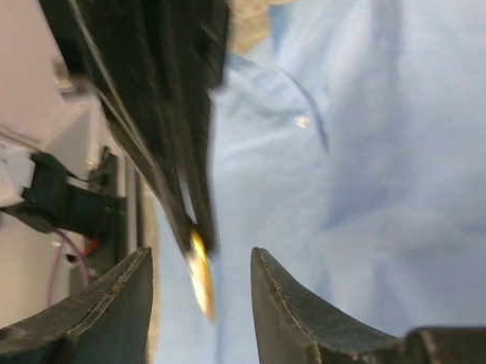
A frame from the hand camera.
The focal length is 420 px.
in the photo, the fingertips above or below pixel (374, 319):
Above.
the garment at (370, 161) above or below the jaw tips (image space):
Above.
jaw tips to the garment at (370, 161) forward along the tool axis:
154 mm.
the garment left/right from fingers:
Right by 127 mm.
